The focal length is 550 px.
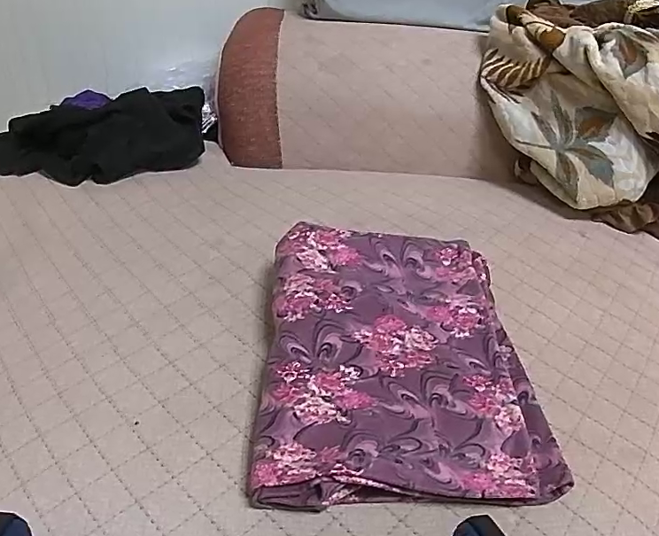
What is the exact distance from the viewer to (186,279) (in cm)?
56.1

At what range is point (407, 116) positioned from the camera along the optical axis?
0.805 m

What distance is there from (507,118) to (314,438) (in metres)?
0.585

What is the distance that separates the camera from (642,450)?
39.6 centimetres

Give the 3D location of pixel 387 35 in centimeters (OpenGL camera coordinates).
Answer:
(10.2, 37.9, -83.0)

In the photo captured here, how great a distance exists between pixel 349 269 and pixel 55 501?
1.058 ft

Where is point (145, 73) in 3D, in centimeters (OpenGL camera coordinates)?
(-36.3, 41.6, -104.3)

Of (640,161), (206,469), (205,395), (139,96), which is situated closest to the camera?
(206,469)

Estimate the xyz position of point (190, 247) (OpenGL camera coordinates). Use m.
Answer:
(-0.158, 0.025, -0.614)

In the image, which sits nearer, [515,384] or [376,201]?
[515,384]

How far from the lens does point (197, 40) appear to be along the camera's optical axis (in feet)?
3.313

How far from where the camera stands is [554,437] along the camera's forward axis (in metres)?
0.410

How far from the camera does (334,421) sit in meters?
0.370

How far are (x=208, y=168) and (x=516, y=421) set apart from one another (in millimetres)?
596

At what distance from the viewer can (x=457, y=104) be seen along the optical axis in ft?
2.612

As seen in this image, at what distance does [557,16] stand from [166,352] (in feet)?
2.512

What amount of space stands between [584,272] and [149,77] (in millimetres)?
890

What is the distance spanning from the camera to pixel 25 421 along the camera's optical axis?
38.2 centimetres

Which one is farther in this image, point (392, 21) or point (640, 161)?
point (392, 21)

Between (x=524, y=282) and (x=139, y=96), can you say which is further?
(x=139, y=96)

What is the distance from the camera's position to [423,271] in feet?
1.745

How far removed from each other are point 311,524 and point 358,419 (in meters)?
0.080

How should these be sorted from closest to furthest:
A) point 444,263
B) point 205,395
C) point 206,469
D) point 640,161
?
1. point 206,469
2. point 205,395
3. point 444,263
4. point 640,161
